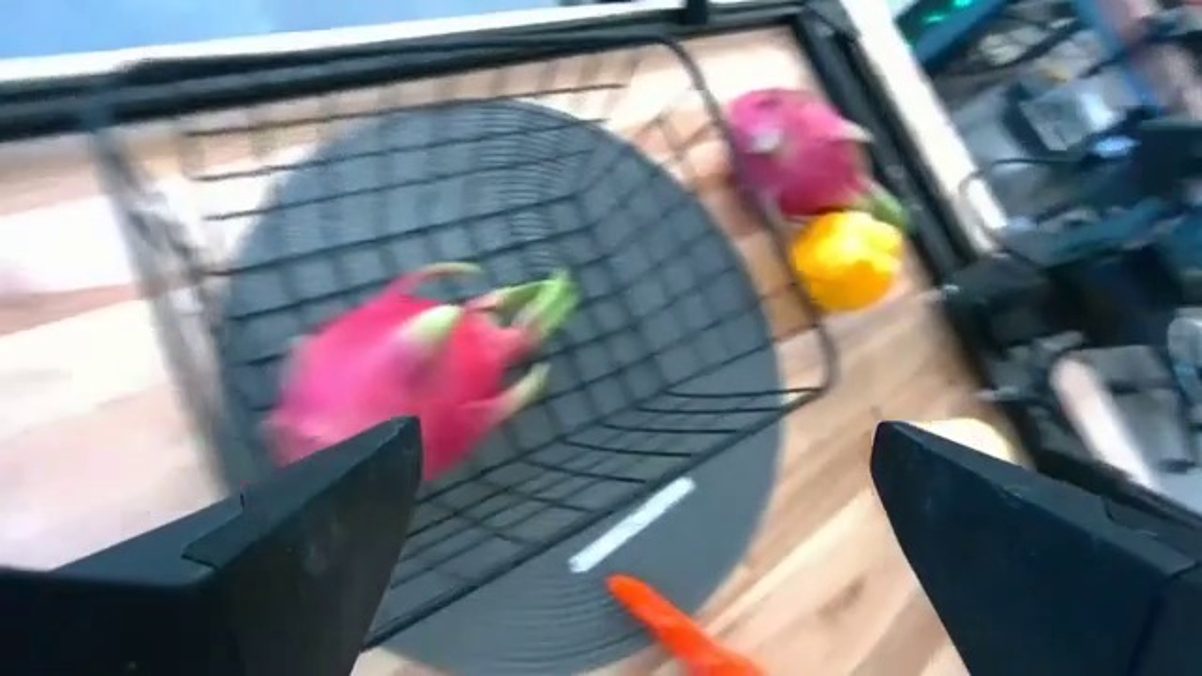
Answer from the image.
Operator: Which object lies further away from the lens, the dragon fruit seen at (x=416, y=355) or the yellow fruit seen at (x=849, y=246)?
Robot: The yellow fruit.
Operator: How wide does the hand have to open to take the yellow fruit seen at (x=849, y=246) (inches)?
Robot: The yellow fruit seen at (x=849, y=246): about 3.1 inches.
Operator: Give me the range from the camera to the basket. Give it in inches.
Robot: I'd estimate 16.6 inches.
